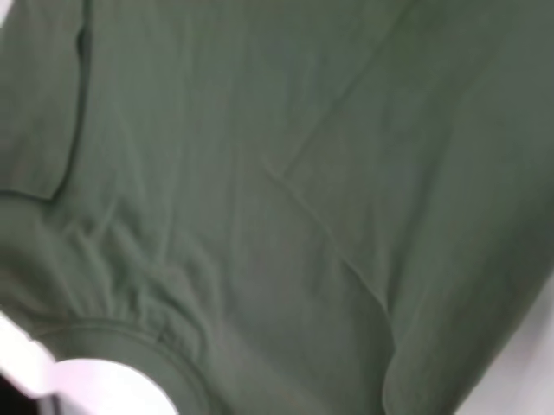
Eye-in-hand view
Would the spot at x=141, y=128 be more than 10 inches from the camera in this shot? Answer: Yes.
How far does the camera sit from the spot at x=306, y=252, in inches? Answer: 13 inches.
The spot at x=294, y=257 or the spot at x=166, y=113, farther from camera? Answer: The spot at x=166, y=113.
Tell me: the spot at x=125, y=216 or the spot at x=227, y=380, which is nearer the camera? Answer: The spot at x=227, y=380.
Find the distance between the spot at x=251, y=309 and the camera. Use inches. Answer: 14 inches.
Could you tell me how far apart the spot at x=251, y=309 and the spot at x=294, y=257 really are, in inches? Answer: 2 inches.
